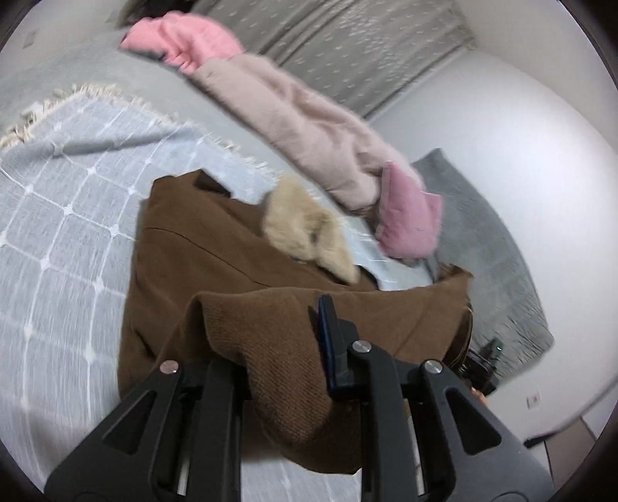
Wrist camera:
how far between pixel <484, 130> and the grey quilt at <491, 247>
107.1 cm.
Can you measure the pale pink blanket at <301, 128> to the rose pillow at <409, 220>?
58.1 cm.
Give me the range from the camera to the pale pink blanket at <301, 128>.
73.0 cm.
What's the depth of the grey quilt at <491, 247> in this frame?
124.1 cm.
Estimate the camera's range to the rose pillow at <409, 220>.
94.1 cm.
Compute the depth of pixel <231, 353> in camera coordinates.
7.1 cm.
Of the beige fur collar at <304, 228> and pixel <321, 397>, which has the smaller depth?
Pixel <321, 397>.
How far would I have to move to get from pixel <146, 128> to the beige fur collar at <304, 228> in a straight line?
33.2 cm.
